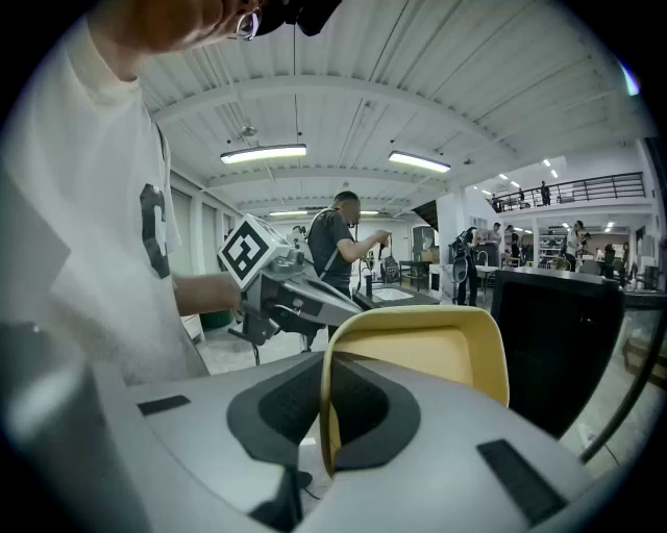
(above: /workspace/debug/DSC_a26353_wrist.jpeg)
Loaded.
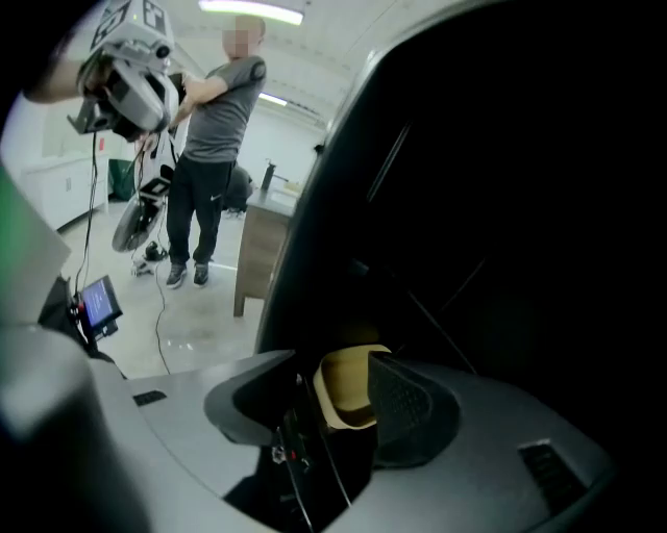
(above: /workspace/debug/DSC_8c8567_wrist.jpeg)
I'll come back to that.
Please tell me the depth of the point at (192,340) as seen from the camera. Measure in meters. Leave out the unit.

0.67

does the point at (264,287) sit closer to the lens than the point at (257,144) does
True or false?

true

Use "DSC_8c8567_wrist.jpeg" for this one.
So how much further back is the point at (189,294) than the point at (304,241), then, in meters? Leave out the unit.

0.76

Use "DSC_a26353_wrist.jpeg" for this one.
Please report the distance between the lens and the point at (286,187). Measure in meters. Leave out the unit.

3.43

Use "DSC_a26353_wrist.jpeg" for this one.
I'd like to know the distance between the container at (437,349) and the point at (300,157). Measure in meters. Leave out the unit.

3.15

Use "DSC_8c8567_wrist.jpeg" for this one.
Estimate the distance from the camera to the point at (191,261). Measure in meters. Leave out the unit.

1.10

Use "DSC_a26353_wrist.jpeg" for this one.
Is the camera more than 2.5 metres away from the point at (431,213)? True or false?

true

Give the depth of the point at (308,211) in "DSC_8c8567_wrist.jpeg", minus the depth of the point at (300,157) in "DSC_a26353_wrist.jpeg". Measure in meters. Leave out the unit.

-2.30

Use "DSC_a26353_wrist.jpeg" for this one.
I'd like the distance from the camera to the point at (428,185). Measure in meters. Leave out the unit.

3.17

